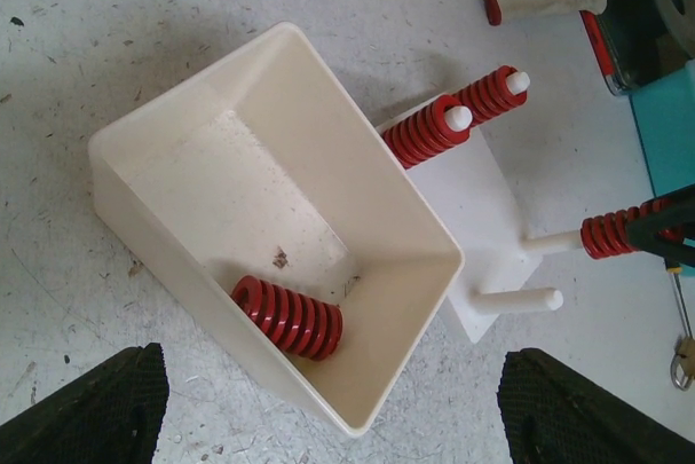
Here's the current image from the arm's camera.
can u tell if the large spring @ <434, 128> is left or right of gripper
From what I can see, right.
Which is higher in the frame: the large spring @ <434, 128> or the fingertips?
In the frame, the large spring @ <434, 128> appears higher than the fingertips.
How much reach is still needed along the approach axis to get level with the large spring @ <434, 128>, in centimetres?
Something like 17.7 cm.
